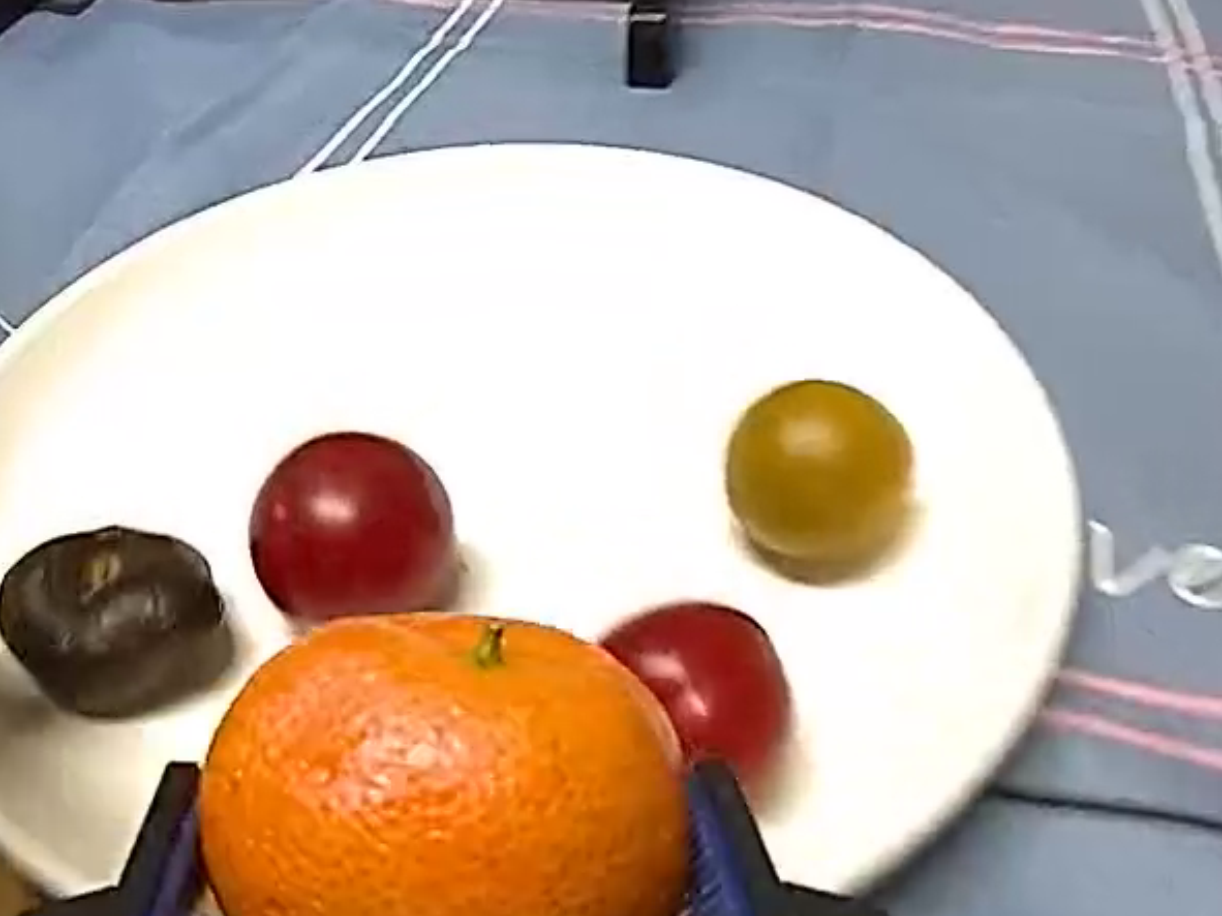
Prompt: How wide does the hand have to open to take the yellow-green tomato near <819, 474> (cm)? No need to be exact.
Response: Approximately 4 cm

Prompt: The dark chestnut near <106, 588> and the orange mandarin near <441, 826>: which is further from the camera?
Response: The dark chestnut

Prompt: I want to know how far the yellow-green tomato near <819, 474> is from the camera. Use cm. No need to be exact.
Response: Approximately 25 cm

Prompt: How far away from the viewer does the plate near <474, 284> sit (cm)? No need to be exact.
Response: Approximately 35 cm

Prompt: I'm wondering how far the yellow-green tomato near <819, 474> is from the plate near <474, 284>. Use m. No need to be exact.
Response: Approximately 0.14 m

